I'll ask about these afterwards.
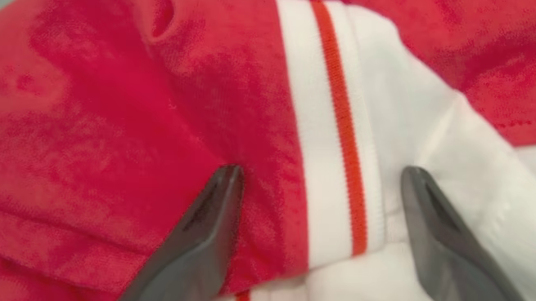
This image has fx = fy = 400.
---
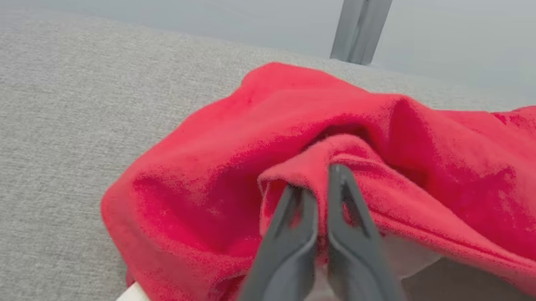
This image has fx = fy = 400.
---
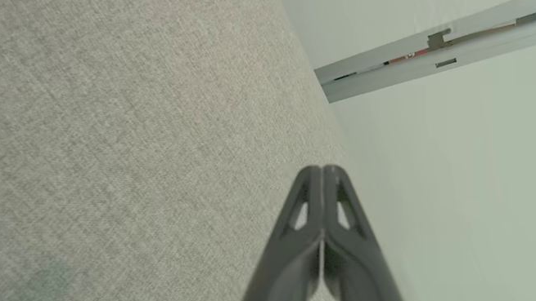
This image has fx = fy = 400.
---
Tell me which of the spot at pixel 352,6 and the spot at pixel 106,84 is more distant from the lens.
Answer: The spot at pixel 352,6.
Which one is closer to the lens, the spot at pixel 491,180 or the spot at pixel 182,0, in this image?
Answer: The spot at pixel 182,0.
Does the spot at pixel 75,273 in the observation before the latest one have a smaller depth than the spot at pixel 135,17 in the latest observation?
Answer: Yes.
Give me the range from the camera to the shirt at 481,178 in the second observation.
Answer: About 6.1 inches.
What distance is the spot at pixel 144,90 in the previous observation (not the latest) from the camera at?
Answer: About 11.2 inches.
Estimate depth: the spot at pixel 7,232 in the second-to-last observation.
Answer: About 7.3 inches.
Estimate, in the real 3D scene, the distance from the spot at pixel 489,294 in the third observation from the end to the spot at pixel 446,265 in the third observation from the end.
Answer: About 0.4 inches.
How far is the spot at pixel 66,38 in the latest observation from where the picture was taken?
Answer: About 6.7 inches.
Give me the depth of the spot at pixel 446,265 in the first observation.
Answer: About 3.0 inches.
